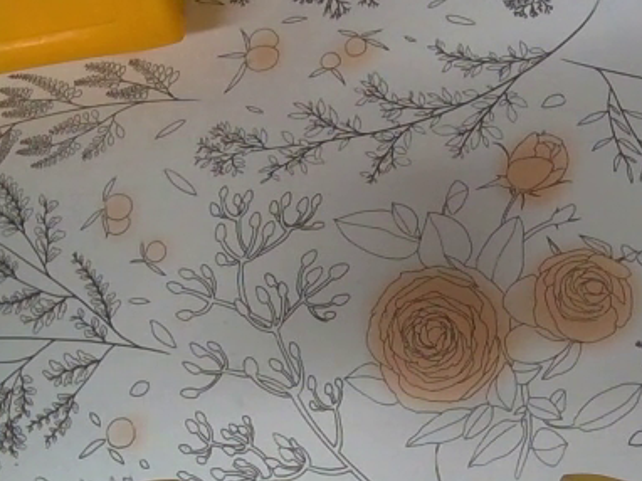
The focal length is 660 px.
Query: How far back from the lens is the spot at pixel (x=594, y=274), in cm?
Result: 17.6 cm
Query: Estimate the camera's range to the spot at pixel (x=242, y=184). [cm]
Result: 20.5 cm
Query: Not the pixel distance, the real one: how far is the spot at pixel (x=242, y=184) from the spot at pixel (x=152, y=466), in cm?
Result: 8.8 cm
Query: How far apart, point to point, are the spot at pixel (x=594, y=274) and the spot at pixel (x=244, y=303), in cm?
Result: 10.0 cm
Query: Depth estimate for the spot at pixel (x=547, y=261), please. [cm]
Result: 17.9 cm
Query: distance from camera to the spot at pixel (x=365, y=317), in cm?
Result: 18.7 cm
Query: the depth at the spot at pixel (x=152, y=466), in cm?
Result: 19.1 cm
